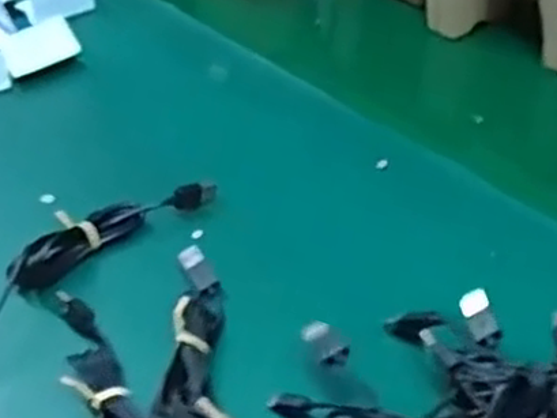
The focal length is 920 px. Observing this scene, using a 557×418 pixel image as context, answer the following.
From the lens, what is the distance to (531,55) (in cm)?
76.4

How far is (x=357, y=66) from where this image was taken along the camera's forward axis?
88.5 cm

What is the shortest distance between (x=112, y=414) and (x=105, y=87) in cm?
36.9

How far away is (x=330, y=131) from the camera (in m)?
0.667

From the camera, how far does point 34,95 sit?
0.772 m

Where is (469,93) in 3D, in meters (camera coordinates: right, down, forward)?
(0.165, -0.100, 0.782)

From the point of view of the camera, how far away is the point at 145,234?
0.598 meters

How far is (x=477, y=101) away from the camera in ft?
2.553

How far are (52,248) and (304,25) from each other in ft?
1.457

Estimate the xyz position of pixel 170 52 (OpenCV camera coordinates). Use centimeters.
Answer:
(-9.2, -13.6, 79.0)

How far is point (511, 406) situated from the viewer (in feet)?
1.302

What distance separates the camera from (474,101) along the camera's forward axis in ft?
2.555

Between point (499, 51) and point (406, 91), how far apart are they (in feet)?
0.361

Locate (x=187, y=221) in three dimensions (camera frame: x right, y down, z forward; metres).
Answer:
(-0.059, 0.007, 0.610)

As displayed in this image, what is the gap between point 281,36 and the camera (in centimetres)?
91.7

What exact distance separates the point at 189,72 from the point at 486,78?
0.830 feet

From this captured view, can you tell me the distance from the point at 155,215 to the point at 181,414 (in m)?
0.193
